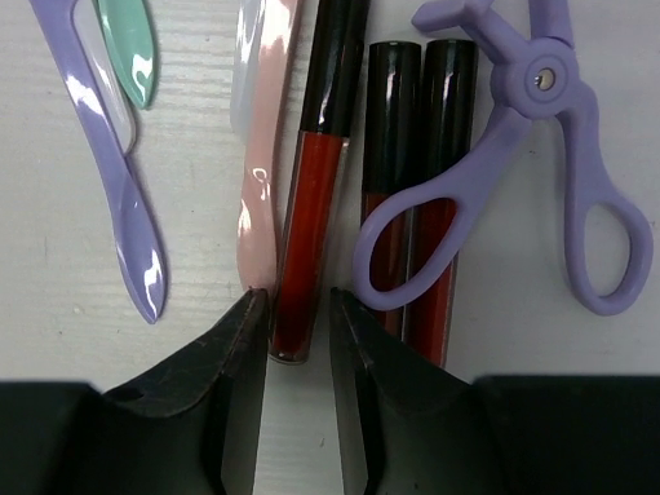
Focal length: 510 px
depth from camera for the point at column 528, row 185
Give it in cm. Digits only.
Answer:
14.2
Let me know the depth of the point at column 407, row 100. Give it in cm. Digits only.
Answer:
12.8
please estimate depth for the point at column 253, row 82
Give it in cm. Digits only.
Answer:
13.7
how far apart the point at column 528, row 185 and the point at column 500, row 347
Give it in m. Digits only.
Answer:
0.048
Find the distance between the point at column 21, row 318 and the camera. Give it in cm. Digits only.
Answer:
15.6
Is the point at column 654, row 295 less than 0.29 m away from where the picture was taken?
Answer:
Yes.
